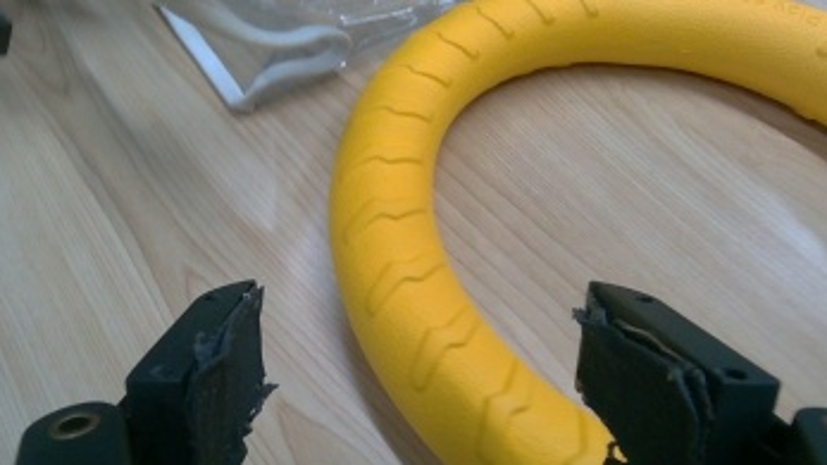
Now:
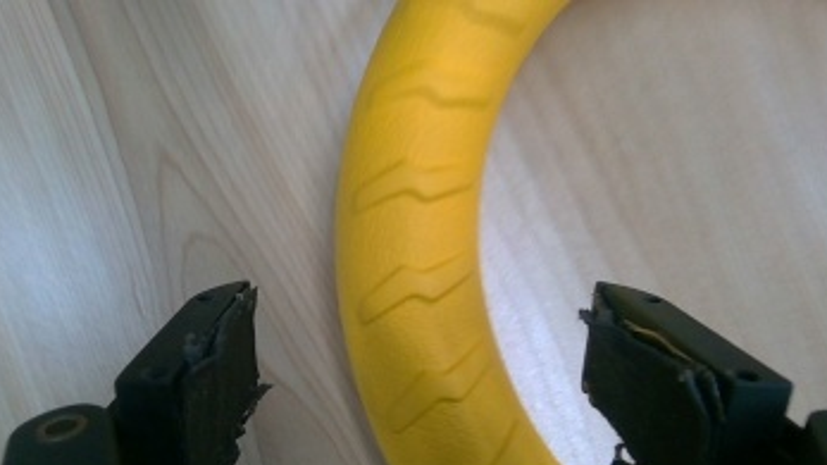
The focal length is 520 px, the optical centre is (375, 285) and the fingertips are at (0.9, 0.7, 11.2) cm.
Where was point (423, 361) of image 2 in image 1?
[425, 322]
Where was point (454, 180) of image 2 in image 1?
[412, 204]
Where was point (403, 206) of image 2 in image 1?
[381, 225]
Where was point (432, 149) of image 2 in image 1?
[391, 188]
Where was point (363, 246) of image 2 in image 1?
[359, 261]
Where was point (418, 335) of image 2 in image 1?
[415, 305]
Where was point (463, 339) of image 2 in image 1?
[451, 303]
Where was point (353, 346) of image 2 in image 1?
[369, 340]
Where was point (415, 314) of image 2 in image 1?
[409, 292]
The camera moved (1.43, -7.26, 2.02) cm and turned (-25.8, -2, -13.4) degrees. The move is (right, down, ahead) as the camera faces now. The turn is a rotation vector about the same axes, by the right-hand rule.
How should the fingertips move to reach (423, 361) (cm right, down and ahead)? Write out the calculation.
In image 1: (425, 322)
Lens distortion: small
Corrected for the turn = (425, 322) rotated by (25.8, 2, 13.4) degrees = (466, 94)
Parallax in y = 94 - 361 = -267 px
Pixels from centre = 94 - 285 = -191 px
Depth = (focal length × move down - pixels from centre × move ahead) / parallax = (520 × (-7.26) - (-191) × 2.02) / (-267) = (-3775.2 - (-385.82)) / (-267) = -3389.38 / (-267) = 12.7 cm
Right of the camera = (x - centre x) × depth / focal length = (423 - 375) × 12.7 / 520 = 1.2 cm
Down from the camera = (y - centre y) × depth / focal length = (361 - 285) × 12.7 / 520 = 1.9 cm
From the fingertips = (right, down, depth) - fingertips = (1.2, 1.9, 12.7) - (0.9, 0.7, 11.2) = (0.3, 1.2, 1.5) cm
Is that point where the fingertips would close? maybe
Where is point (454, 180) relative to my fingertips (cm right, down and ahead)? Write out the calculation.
In image 1: (412, 204)
Lens distortion: small
Corrected for the turn = (412, 204) rotated by (25.8, 2, 13.4) degrees = (492, -56)
Parallax in y = -56 - 180 = -236 px
Pixels from centre = -56 - 285 = -341 px
Depth = (focal length × move down - pixels from centre × move ahead) / parallax = (520 × (-7.26) - (-341) × 2.02) / (-236) = (-3775.2 - (-688.82)) / (-236) = -3086.38 / (-236) = 13.1 cm
Right of the camera = (x - centre x) × depth / focal length = (454 - 375) × 13.1 / 520 = 2.0 cm
Down from the camera = (y - centre y) × depth / focal length = (180 - 285) × 13.1 / 520 = -2.6 cm
From the fingertips = (right, down, depth) - fingertips = (2.0, -2.6, 13.1) - (0.9, 0.7, 11.2) = (1.1, -3.3, 1.9) cm
Is that point where the fingertips would close? no
